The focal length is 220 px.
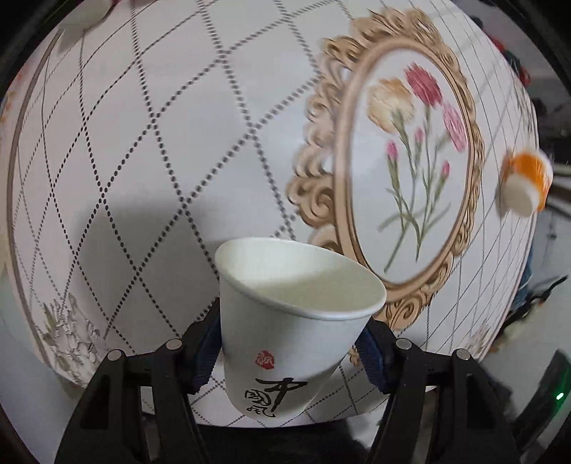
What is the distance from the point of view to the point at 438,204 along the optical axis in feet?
0.384

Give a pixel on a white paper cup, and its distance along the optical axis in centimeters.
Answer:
[293, 328], 6.3 centimeters

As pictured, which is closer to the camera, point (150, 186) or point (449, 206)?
point (150, 186)

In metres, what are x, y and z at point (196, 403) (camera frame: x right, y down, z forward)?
(-0.067, 0.119, 0.120)

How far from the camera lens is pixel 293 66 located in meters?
0.081

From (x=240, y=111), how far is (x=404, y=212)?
0.101 meters

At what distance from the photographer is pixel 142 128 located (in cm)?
7.5

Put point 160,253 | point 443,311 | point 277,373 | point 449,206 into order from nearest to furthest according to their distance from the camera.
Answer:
point 277,373
point 160,253
point 449,206
point 443,311

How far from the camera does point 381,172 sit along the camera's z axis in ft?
0.338

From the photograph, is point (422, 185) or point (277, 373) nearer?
point (277, 373)

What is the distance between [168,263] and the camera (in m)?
0.093

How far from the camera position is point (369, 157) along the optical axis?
0.100 metres

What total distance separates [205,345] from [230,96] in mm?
106

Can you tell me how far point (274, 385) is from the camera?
0.074 metres

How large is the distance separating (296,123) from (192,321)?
0.365ft

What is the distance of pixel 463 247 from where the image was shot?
0.439 ft

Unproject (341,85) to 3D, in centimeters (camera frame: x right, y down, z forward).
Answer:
(2.8, -8.0, 8.8)

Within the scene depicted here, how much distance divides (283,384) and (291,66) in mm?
142
